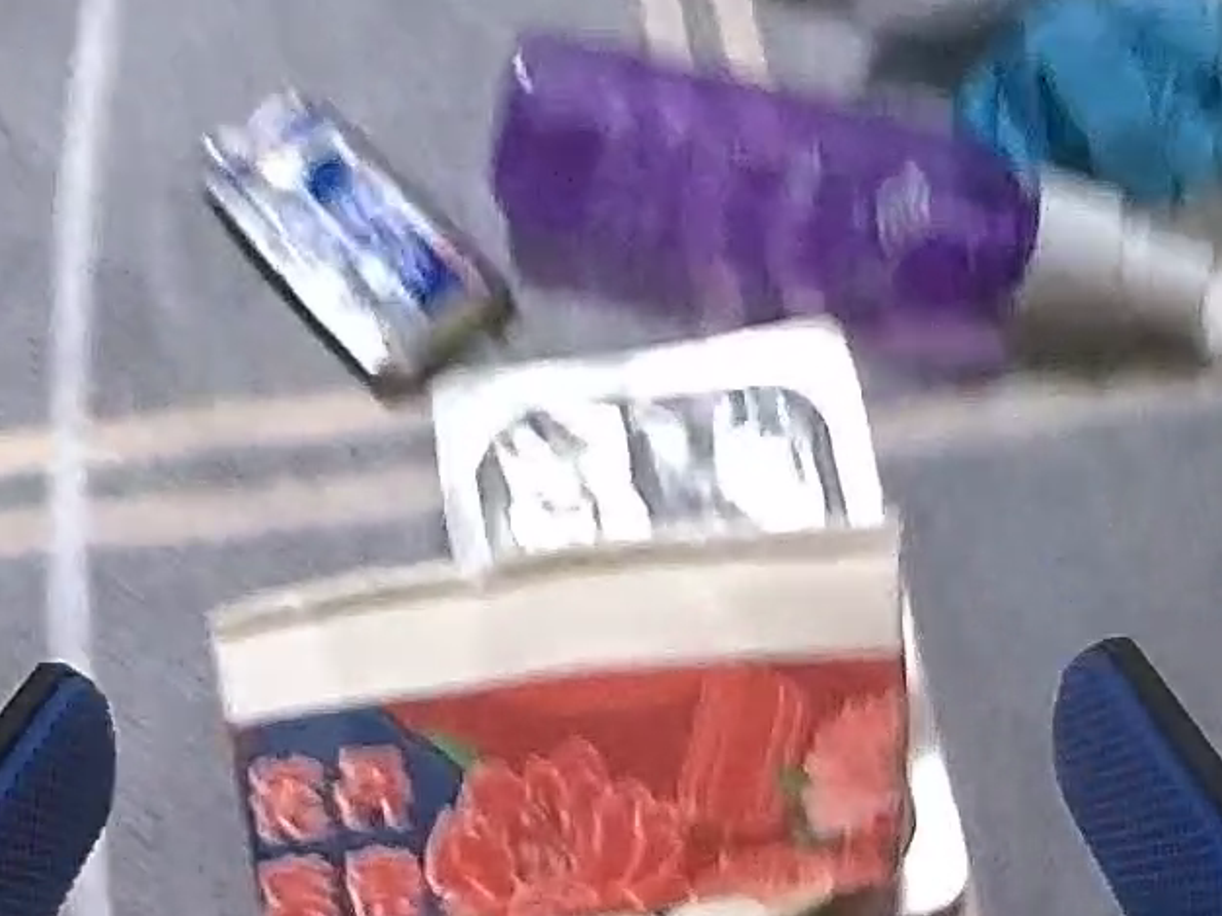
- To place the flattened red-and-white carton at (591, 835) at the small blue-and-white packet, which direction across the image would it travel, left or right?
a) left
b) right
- a
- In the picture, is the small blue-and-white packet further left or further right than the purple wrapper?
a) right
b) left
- b
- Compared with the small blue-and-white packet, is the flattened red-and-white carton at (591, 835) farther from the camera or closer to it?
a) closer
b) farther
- a
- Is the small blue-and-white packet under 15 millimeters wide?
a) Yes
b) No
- b
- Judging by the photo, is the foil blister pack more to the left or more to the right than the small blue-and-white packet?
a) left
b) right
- b
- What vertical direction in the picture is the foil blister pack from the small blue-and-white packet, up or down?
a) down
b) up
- a
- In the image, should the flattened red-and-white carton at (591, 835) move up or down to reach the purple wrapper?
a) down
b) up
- b
